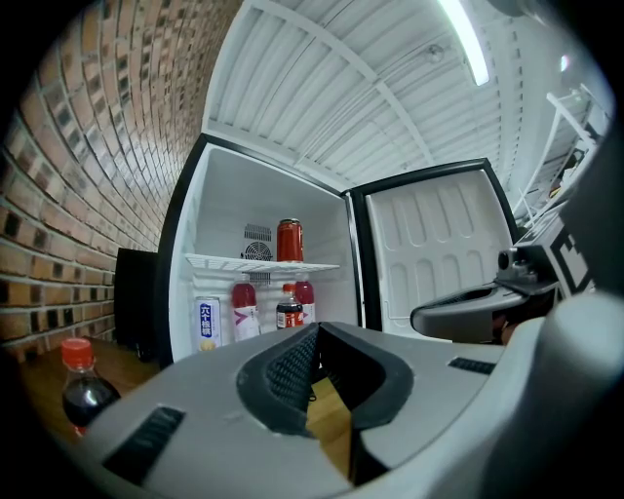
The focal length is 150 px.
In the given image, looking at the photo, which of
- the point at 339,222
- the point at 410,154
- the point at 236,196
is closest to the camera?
the point at 236,196

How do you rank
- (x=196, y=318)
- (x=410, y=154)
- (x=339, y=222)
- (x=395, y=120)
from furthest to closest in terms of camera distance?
1. (x=410, y=154)
2. (x=395, y=120)
3. (x=339, y=222)
4. (x=196, y=318)

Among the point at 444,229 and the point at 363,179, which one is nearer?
the point at 444,229

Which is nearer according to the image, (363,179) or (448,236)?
(448,236)

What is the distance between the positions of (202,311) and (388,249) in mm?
416

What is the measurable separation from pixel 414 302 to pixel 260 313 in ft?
1.33

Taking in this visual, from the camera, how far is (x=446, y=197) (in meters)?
0.28

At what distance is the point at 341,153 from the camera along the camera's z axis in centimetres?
194.4

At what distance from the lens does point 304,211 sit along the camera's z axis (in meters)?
0.46

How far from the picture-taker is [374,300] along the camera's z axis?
319 millimetres

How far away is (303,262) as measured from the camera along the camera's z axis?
521 millimetres

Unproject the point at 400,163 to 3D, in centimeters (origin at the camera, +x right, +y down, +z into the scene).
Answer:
(148.1, -144.7, 210.2)

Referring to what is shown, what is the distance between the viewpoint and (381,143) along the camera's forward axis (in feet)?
5.76

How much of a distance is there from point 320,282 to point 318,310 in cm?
9.0

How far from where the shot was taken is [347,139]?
168.0 centimetres

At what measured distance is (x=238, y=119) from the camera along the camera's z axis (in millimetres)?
1288

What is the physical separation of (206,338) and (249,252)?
0.822 ft

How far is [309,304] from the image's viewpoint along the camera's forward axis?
385mm

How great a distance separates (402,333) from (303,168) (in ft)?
7.31

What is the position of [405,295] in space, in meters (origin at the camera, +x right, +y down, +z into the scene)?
(0.212, 0.112, 0.300)

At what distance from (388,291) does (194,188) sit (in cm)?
43.3

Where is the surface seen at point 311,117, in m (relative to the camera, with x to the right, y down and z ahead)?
(-0.024, -1.509, 1.373)

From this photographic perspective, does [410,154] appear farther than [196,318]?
Yes
